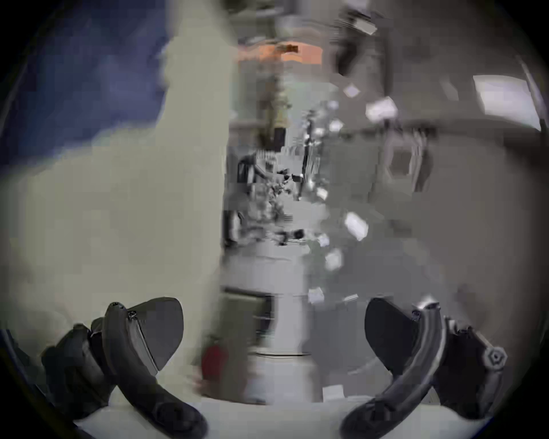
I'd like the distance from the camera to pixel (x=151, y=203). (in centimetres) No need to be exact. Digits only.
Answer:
32
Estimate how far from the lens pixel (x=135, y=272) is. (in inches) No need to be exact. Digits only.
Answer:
10
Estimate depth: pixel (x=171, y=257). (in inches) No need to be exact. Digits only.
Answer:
18
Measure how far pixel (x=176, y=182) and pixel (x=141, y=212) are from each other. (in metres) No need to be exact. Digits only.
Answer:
0.18
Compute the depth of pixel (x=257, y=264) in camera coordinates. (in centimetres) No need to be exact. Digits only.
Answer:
345
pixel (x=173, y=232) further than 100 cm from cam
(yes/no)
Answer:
No
